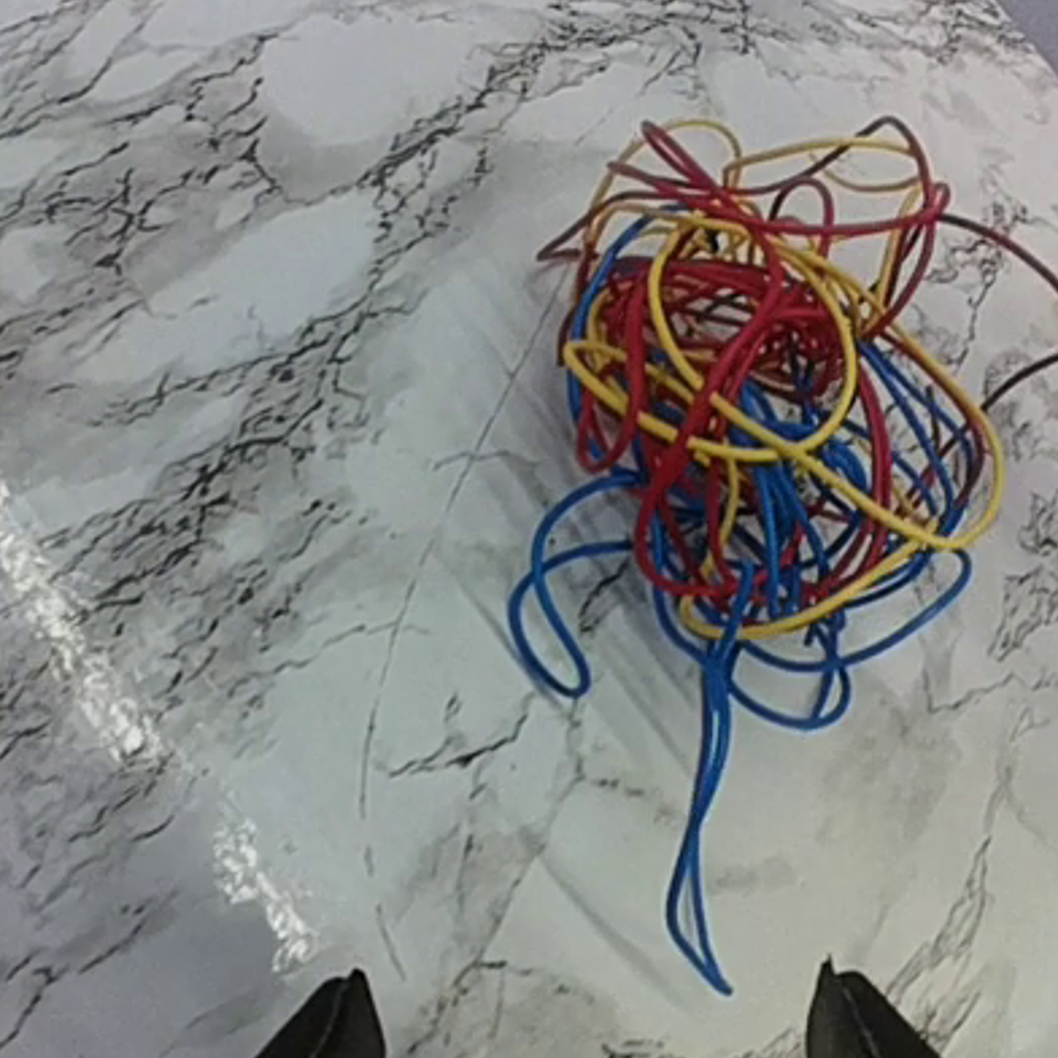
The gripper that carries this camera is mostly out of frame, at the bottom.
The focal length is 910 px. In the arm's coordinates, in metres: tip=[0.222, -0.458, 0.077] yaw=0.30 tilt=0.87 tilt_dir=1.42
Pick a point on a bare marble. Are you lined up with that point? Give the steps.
Bare marble: pixel (141, 449)
Spot straight below the gripper: (425, 961)
Gap right in the image ~ -0.058 m
Gap up in the image ~ 0.088 m
Image right, in the arm's axes = (cos(yaw), sin(yaw)) = (cos(0.30), sin(0.30)) = (0.955, 0.296)
Image up, in the arm's axes = (-sin(yaw), cos(yaw)) = (-0.296, 0.955)
Move = gap right * image right + gap up * image up = -0.058 * (0.955, 0.296) + 0.088 * (-0.296, 0.955) = (-0.081, 0.067) m
Goal = tip + move = (0.222, -0.458) + (-0.081, 0.067) = (0.141, -0.391) m
Distance to move = sqrt((-0.081)**2 + 0.067**2) = 0.105 m
Lined up (within 0.02 m)? 0.105 >= 0.02, so no
